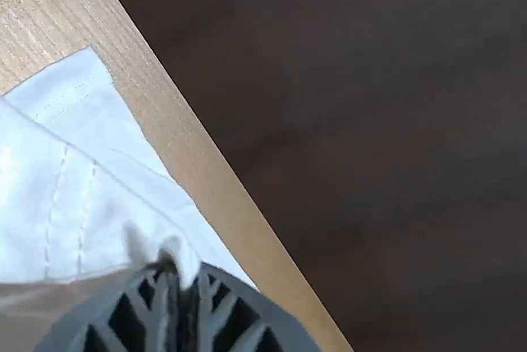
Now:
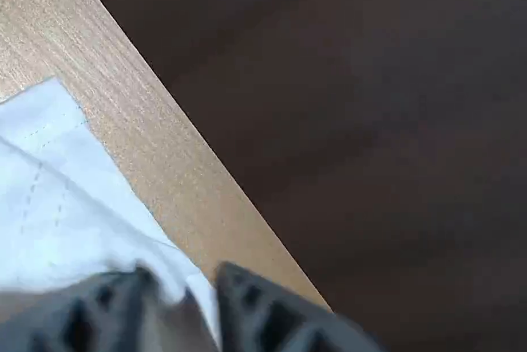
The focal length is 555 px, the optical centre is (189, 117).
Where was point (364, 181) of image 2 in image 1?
[294, 177]
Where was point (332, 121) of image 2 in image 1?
[268, 122]
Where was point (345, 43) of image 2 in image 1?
[282, 51]
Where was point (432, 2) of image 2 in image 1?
[360, 18]
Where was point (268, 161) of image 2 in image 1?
hidden
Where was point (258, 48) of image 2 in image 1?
[204, 53]
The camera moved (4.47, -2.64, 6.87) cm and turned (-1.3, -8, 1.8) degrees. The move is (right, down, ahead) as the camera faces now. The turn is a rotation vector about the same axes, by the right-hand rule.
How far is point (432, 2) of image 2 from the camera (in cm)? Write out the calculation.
Same point in image 1: (360, 18)
Lens distortion: too large to triangulate
Estimated depth ≈ 70.0 cm
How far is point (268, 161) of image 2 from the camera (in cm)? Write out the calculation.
Same point in image 1: hidden, so can't triangulate
Estimated depth ≈ 98.2 cm
